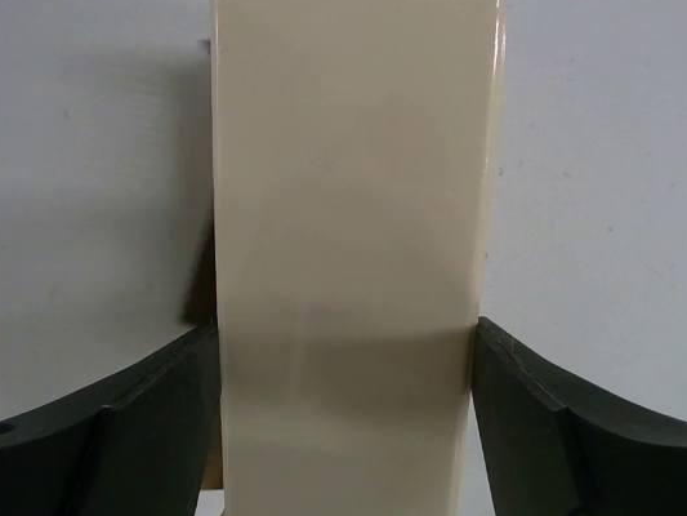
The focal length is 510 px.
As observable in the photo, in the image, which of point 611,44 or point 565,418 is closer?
point 565,418

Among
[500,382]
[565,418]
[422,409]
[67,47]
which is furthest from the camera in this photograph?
[67,47]

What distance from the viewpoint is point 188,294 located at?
21.5 cm

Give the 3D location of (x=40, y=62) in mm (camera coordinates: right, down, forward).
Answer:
(-109, -70, 187)

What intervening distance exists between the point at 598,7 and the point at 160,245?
25.6 cm

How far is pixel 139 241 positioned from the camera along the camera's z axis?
8.11 inches

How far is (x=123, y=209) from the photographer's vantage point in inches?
7.97

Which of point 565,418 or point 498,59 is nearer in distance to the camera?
point 565,418

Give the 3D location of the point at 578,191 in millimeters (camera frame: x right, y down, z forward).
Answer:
(132, -37, 280)

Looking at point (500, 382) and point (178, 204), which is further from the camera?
point (178, 204)

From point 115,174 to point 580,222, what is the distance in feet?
0.78

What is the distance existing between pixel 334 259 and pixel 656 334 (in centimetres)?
28.3

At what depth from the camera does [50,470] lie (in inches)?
2.64

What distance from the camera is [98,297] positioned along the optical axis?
20.4 cm

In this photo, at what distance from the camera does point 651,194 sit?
0.986 feet

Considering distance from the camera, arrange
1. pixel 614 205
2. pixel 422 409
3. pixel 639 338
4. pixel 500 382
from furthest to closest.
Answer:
pixel 639 338 → pixel 614 205 → pixel 422 409 → pixel 500 382

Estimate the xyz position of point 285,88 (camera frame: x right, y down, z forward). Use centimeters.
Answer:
(-1.4, -4.0, 12.1)

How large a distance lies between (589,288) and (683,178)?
3.85 inches

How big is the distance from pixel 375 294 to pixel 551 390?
54mm

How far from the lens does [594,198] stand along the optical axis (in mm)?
285

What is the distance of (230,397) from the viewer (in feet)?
0.47

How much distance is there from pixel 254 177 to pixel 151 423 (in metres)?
0.06

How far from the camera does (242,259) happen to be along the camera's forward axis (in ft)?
0.43
